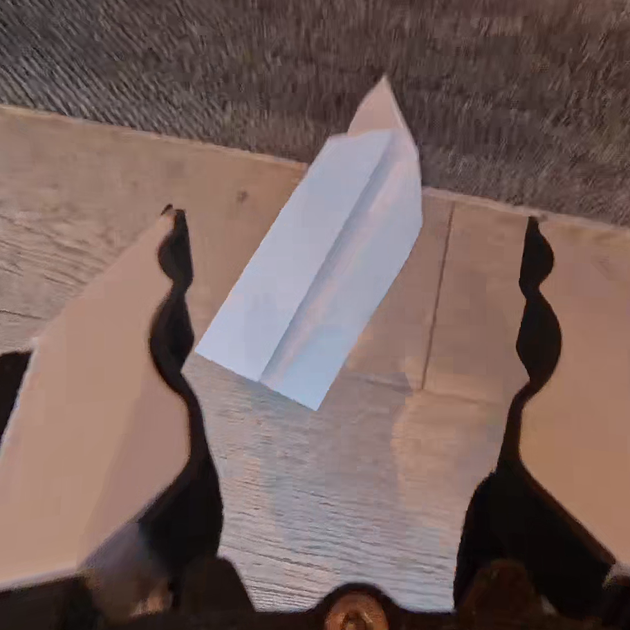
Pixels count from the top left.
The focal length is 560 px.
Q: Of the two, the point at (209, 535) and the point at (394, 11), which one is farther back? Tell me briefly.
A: The point at (394, 11), by depth.
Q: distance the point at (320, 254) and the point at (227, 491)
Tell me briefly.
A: 19.8cm
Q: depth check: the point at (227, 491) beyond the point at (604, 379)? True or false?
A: true
